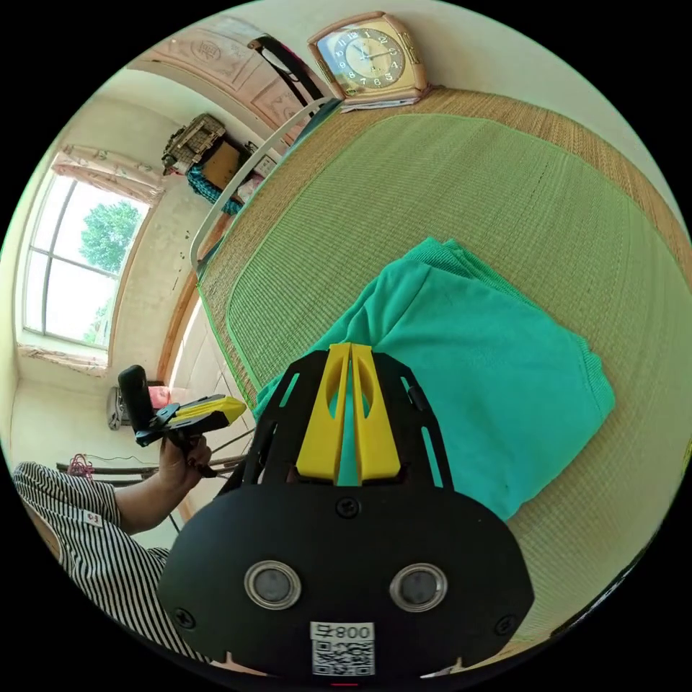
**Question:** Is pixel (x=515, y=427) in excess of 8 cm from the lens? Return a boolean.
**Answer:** True

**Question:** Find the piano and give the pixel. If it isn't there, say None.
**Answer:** None

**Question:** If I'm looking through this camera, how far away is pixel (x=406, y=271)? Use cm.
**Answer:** Its depth is about 23 cm.

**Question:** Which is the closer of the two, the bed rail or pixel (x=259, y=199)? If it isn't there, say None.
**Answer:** Pixel (x=259, y=199) is the nearer one.

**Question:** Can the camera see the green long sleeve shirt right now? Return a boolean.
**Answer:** True

